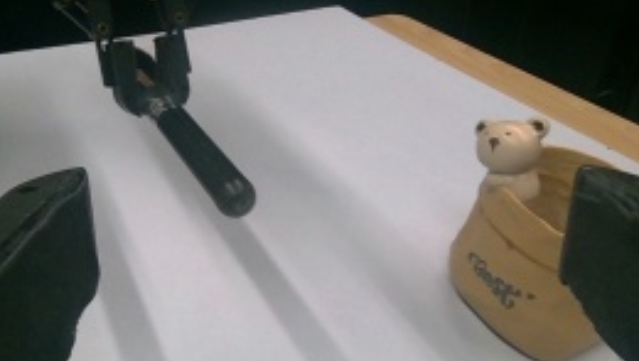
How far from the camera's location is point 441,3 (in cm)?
155.8

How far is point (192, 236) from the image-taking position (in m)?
0.32

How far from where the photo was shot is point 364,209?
0.36 meters

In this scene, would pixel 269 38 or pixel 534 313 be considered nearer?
pixel 534 313

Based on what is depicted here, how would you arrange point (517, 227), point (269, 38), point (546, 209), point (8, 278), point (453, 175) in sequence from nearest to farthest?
point (8, 278)
point (517, 227)
point (546, 209)
point (453, 175)
point (269, 38)

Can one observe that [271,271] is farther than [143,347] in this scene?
Yes

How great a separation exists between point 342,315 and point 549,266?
0.339 feet

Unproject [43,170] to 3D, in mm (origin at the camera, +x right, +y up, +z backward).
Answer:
(-197, 7, -368)

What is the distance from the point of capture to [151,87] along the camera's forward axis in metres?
0.27

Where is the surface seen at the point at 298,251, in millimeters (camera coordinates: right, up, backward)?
(-13, -42, -319)

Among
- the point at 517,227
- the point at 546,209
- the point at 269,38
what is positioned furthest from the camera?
the point at 269,38

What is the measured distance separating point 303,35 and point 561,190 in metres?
0.40

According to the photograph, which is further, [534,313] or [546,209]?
[546,209]

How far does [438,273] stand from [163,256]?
0.520 feet

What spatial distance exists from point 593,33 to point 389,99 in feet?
4.22

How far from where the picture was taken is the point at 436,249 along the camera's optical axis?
0.33 metres

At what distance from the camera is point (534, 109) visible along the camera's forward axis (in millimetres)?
527

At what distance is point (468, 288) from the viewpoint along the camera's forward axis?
0.927 feet

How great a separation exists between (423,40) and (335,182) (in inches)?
14.37

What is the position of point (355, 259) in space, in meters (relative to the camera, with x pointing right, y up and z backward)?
(0.020, -0.046, -0.318)

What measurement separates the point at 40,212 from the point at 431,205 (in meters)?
0.31

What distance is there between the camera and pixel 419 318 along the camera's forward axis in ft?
0.94

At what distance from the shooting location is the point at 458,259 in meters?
0.29
